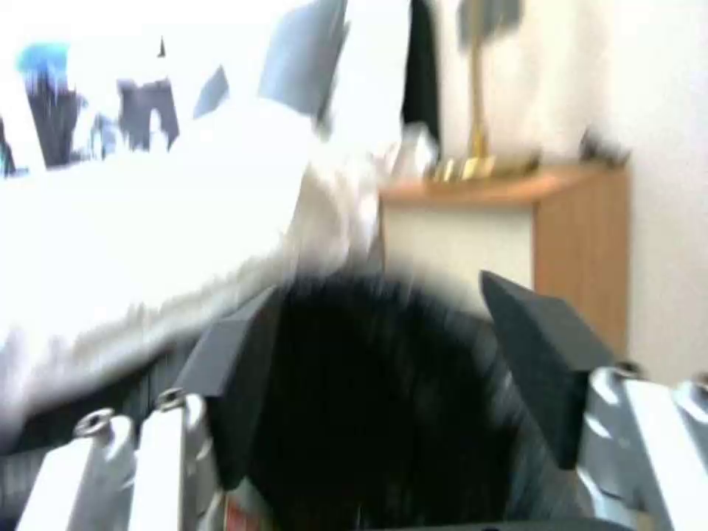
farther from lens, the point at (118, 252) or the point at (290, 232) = the point at (290, 232)
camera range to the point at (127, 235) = 61.6 cm
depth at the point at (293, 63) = 97.1 cm
